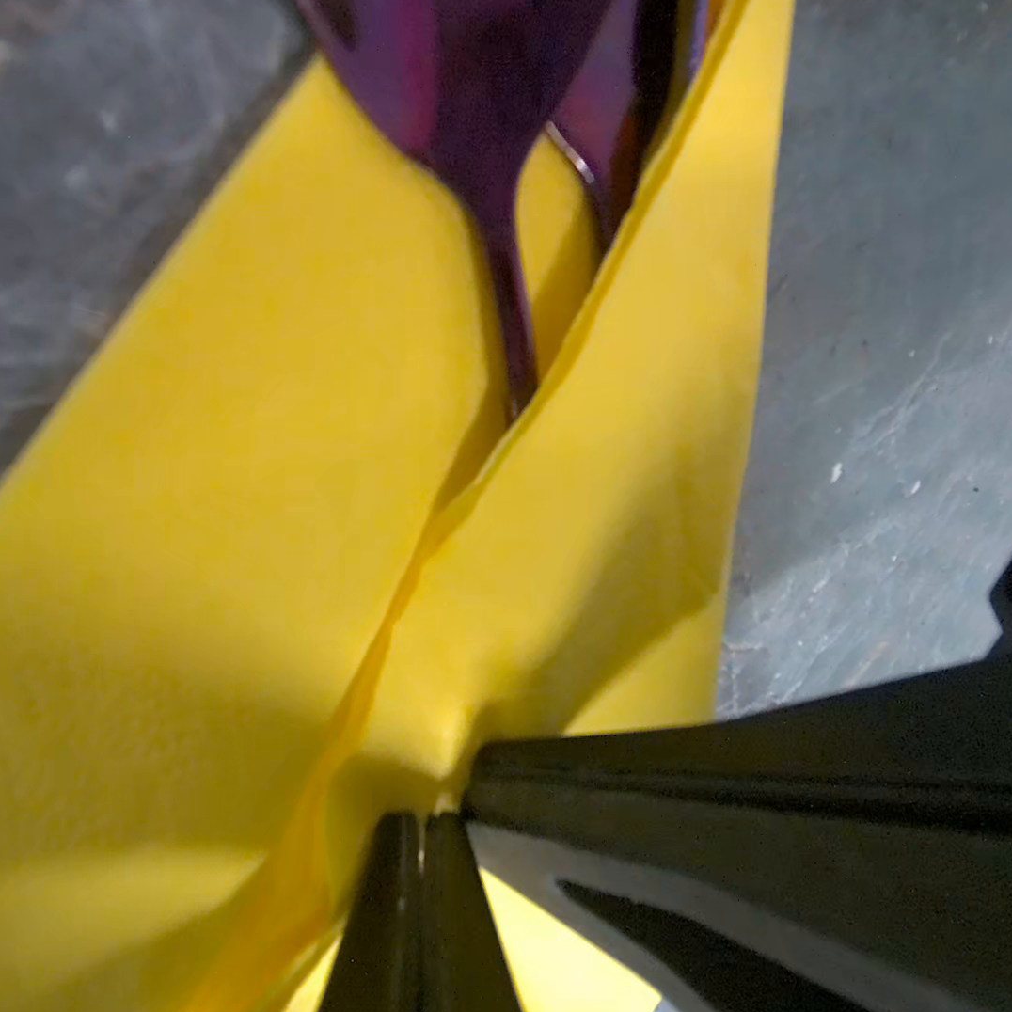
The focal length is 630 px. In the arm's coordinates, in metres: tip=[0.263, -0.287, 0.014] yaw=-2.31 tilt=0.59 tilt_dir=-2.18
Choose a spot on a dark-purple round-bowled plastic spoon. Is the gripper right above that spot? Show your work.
Dark-purple round-bowled plastic spoon: pixel (451, 31)
Spot straight below the gripper: (411, 856)
Offset right in the picture ≈ 0.005 m
Offset up in the picture ≈ 0.097 m
Picture right, in the arm's axes = (cos(yaw), sin(yaw)) = (cos(-2.31), sin(-2.31)) = (-0.674, -0.739)
Picture up, in the arm's axes = (-sin(yaw), cos(yaw)) = (0.739, -0.674)
Move = offset right * picture right + offset up * picture up = 0.005 * (-0.674, -0.739) + 0.097 * (0.739, -0.674) = (0.068, -0.069) m
Goal = tip + move = (0.263, -0.287) + (0.068, -0.069) = (0.331, -0.356) m
Distance to move = sqrt(0.068^2 + (-0.069)^2) = 0.097 m
Lined up (within 0.02 m)? 0.097 >= 0.02, so no
